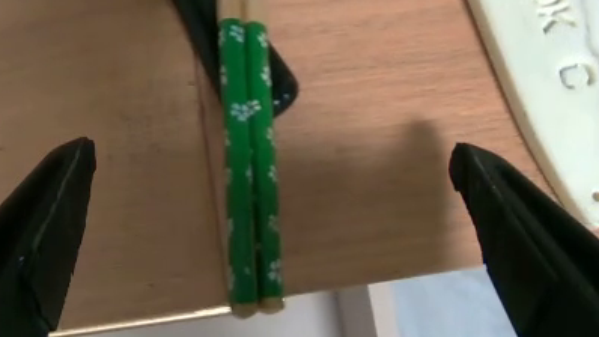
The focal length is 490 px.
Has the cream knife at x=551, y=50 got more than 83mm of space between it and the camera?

yes

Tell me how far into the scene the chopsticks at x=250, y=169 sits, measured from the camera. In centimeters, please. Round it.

From where the picture was taken, the chopsticks at x=250, y=169 is about 13cm away.

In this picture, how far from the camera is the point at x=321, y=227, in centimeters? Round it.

From the viewpoint of this photo, the point at x=321, y=227 is 15cm away.

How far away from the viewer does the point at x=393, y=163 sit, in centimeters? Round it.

The range from the camera to the point at x=393, y=163 is 16cm.

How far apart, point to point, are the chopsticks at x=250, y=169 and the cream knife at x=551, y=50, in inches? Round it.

The distance separating the chopsticks at x=250, y=169 and the cream knife at x=551, y=50 is roughly 4in.

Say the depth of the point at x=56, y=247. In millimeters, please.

Looking through the camera, the point at x=56, y=247 is about 90mm away.

